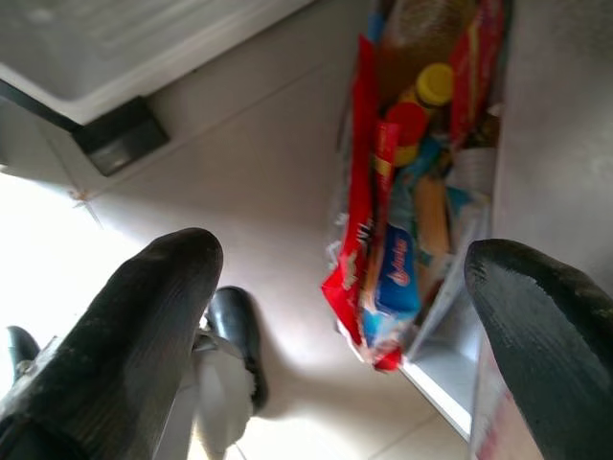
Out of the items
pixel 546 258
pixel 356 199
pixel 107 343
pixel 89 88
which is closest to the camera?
pixel 107 343

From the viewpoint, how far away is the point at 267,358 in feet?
2.065

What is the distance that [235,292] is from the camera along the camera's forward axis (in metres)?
0.626

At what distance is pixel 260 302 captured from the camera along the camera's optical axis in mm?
633

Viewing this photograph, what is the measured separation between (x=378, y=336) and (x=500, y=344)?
286mm

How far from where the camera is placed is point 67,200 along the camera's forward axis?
1.976 feet

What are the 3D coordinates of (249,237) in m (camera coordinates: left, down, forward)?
(0.093, 0.017, 0.643)

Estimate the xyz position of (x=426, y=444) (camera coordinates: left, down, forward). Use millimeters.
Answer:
(-203, 364, 644)

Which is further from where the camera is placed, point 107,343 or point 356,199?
point 356,199

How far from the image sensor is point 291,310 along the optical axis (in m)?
0.636

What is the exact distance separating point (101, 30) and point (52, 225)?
30.8 centimetres

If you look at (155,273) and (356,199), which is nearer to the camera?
(155,273)

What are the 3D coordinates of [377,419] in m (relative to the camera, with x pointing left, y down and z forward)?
(-0.119, 0.318, 0.637)

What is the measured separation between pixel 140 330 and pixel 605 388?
7.2 centimetres

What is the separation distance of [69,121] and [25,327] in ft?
1.059

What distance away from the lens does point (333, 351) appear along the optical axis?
637 mm

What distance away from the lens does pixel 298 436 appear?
0.626m

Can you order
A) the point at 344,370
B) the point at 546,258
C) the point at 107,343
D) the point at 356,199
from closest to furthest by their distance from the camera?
the point at 107,343 → the point at 546,258 → the point at 356,199 → the point at 344,370

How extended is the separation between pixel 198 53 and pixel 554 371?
0.609 meters

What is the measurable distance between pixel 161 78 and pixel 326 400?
0.569 m

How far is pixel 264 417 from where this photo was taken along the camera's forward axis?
624mm

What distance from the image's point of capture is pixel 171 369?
7.2 cm

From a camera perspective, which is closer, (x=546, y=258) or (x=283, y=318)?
(x=546, y=258)
